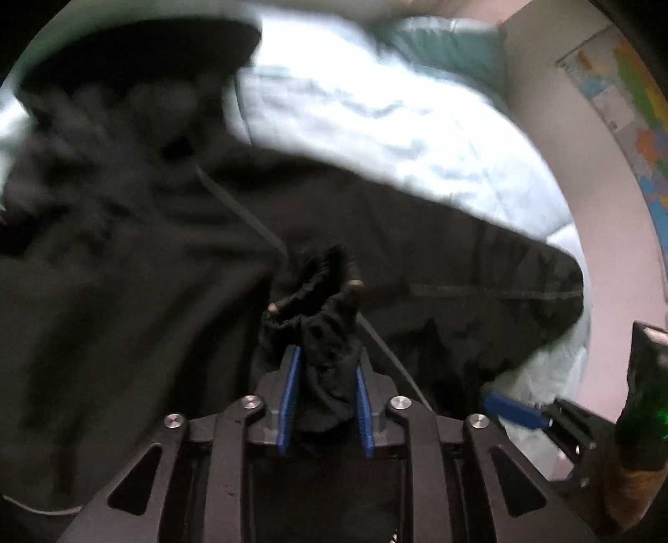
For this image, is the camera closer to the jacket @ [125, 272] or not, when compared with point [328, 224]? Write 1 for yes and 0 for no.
1
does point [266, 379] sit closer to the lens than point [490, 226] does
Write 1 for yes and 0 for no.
1
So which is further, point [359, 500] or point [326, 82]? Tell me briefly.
Point [326, 82], I'd say.
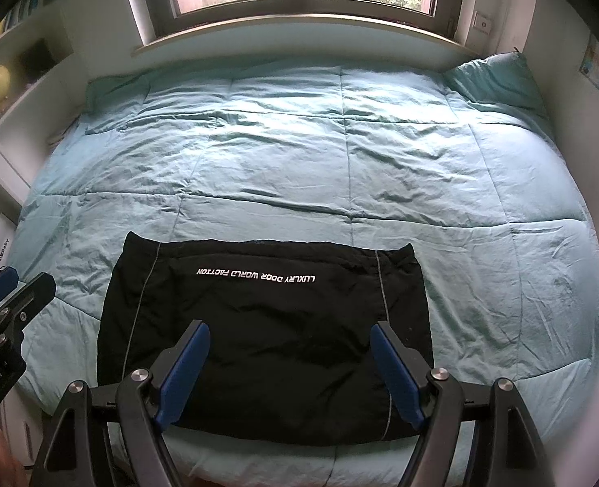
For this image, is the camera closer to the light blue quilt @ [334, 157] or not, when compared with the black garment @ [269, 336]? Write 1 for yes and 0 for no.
0
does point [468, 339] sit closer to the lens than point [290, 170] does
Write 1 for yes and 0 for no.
1
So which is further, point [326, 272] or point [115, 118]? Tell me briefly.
Point [115, 118], I'd say.
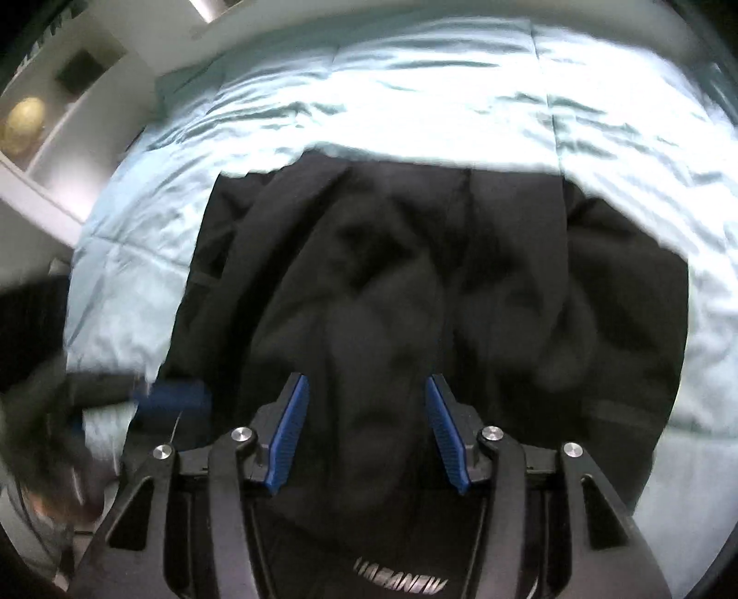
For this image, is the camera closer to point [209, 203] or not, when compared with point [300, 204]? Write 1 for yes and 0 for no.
0
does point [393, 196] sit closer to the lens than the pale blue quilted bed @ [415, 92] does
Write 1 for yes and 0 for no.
1
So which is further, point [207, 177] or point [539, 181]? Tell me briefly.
Point [207, 177], I'd say.
